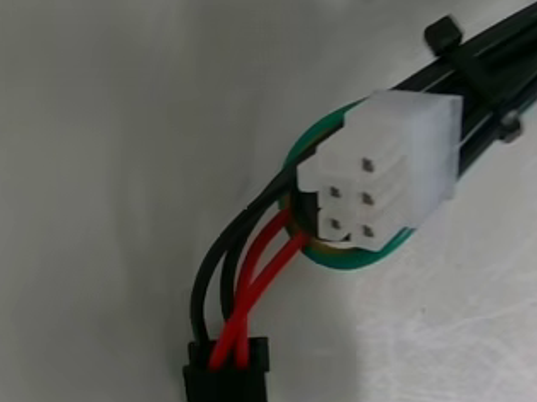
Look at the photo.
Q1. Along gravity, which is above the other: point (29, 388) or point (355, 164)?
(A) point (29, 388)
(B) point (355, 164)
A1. B

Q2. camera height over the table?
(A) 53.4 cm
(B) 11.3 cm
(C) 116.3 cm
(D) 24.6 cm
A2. B

